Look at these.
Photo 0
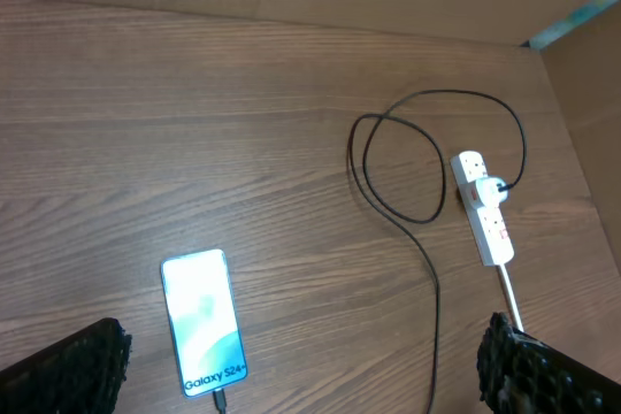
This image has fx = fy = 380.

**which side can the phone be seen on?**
Left.

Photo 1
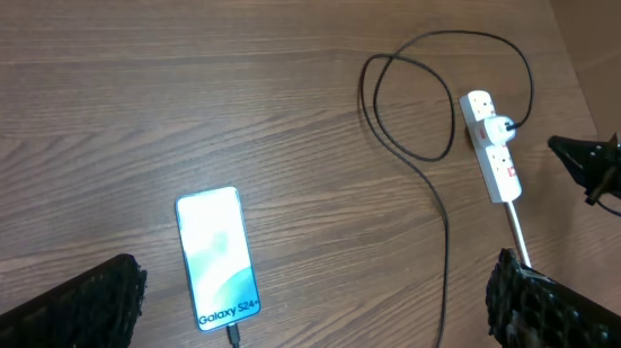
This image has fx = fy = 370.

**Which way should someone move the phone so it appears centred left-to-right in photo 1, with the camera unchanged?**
Right.

